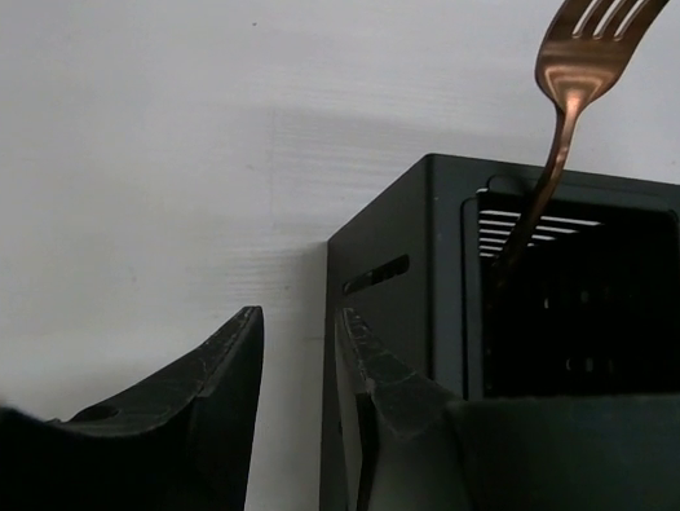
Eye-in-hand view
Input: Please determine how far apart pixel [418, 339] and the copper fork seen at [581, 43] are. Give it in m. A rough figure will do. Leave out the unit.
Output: 0.09
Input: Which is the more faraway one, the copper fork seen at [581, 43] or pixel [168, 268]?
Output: pixel [168, 268]
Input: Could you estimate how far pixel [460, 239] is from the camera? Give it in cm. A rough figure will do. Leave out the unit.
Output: 15
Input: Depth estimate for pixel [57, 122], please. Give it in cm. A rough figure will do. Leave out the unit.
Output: 25
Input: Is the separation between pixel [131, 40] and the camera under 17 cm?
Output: nope
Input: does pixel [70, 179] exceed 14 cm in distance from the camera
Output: yep
